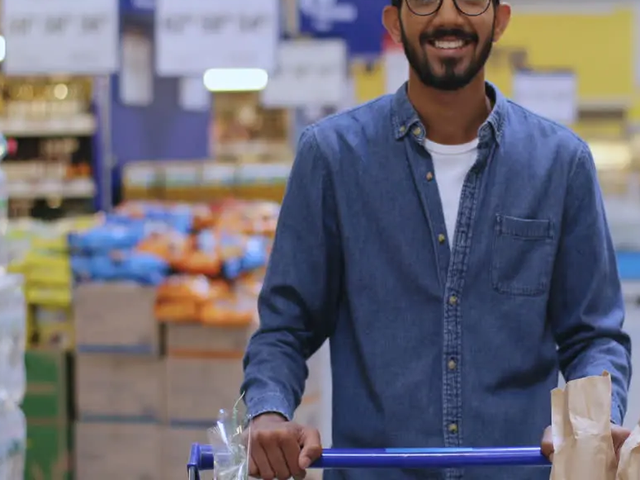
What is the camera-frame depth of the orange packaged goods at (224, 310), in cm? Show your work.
Opposite edges: (199, 311), (256, 311)
Actual span across the view ≈ 22.4 cm
Span in the image = 256 − 199 = 57 px
Focal length ≈ 1410 px
Depth = focal length × actual span / span in the image = 1410 × 22.4 / 57 = 554.1 cm
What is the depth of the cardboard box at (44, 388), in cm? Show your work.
Opposite edges: (47, 349), (47, 418)
Actual span across the view ≈ 28.1 cm
Span in the image = 418 − 349 = 69 px
Depth = focal length × actual span / span in the image = 1410 × 28.1 / 69 = 574.2 cm
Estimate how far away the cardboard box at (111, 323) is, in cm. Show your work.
Opposite edges: (73, 322), (160, 323)
Actual span across the view ≈ 34.5 cm
Span in the image = √((160 − 73)² + (323 − 322)²) = 87 px
Depth = focal length × actual span / span in the image = 1410 × 34.5 / 87 = 559.1 cm
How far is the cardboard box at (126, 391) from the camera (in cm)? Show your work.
Opposite edges: (75, 386), (166, 386)
Actual span across the view ≈ 36.3 cm
Span in the image = 166 − 75 = 91 px
Depth = focal length × actual span / span in the image = 1410 × 36.3 / 91 = 562.5 cm
